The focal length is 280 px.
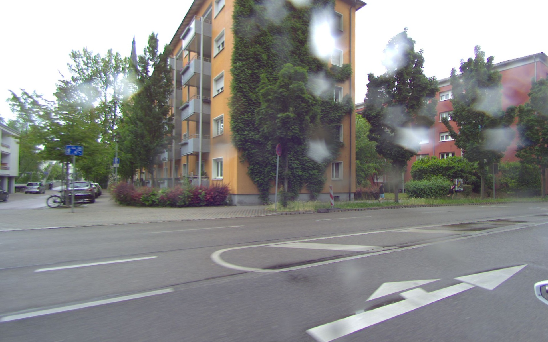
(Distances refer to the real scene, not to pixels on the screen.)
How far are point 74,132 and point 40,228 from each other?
27.0 feet

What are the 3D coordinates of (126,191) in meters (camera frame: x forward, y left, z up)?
(16.16, 8.61, -1.01)

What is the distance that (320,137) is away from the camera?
20151 millimetres

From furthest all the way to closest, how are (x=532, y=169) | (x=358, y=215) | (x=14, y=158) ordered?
(x=14, y=158)
(x=532, y=169)
(x=358, y=215)

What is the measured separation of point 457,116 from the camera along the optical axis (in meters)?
24.3

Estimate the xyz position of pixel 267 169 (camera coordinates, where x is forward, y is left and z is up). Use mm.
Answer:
(17308, 531, 205)

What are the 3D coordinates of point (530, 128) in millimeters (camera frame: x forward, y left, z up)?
(29074, -26325, 4422)

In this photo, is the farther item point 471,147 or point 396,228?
point 471,147

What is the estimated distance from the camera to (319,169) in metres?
19.9

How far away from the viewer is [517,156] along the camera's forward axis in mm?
28482

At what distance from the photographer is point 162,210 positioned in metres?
13.4

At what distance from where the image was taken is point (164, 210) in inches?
532

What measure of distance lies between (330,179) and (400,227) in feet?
40.5

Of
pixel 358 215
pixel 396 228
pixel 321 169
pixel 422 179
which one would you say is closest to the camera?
pixel 396 228

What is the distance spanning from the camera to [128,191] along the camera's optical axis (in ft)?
53.0

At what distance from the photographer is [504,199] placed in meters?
24.0

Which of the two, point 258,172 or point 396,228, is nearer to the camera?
point 396,228

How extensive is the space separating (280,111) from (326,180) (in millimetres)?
8224

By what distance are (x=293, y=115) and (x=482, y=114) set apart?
55.0 ft

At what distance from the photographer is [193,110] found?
65.8ft

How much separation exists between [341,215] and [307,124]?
4789 mm

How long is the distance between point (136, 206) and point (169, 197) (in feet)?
5.83

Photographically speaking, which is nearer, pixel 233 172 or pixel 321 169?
pixel 233 172
